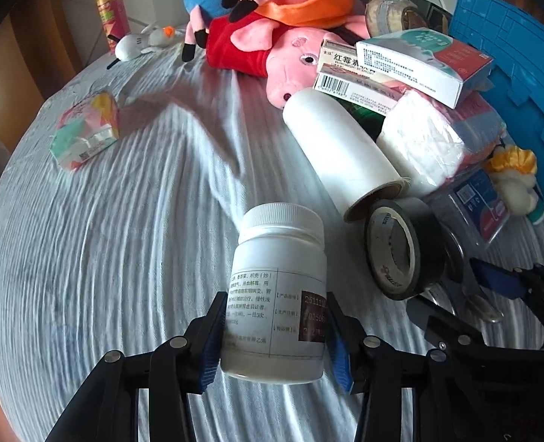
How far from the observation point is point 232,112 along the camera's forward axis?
0.223 m

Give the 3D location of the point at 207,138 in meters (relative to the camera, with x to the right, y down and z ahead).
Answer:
(-0.062, -0.080, 0.209)

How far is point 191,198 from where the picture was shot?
0.181 metres

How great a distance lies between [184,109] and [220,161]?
103 millimetres

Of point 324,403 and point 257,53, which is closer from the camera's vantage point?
point 324,403

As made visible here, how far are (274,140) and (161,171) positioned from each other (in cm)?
11.0

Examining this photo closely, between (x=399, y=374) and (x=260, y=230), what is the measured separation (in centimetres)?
8.1

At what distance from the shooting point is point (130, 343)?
0.128 metres

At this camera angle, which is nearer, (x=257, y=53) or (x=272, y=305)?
(x=272, y=305)

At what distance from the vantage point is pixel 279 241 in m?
0.098

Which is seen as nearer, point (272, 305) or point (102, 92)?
point (272, 305)

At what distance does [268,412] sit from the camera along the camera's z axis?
0.367ft

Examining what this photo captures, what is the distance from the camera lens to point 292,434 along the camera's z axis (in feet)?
0.339

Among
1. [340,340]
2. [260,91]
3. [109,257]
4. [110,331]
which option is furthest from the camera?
[260,91]

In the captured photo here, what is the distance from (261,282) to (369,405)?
61mm

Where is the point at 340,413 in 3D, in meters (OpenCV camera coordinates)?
(0.046, 0.128, 0.110)

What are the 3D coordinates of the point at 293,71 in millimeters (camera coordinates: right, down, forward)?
(18, -133, 175)

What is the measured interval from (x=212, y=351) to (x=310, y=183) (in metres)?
0.150

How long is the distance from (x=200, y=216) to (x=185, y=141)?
0.291ft

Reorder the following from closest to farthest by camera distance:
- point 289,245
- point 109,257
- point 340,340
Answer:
point 340,340
point 289,245
point 109,257

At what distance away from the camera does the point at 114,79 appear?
0.306 metres

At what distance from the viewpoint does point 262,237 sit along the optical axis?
10.2 centimetres

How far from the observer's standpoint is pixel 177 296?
146mm
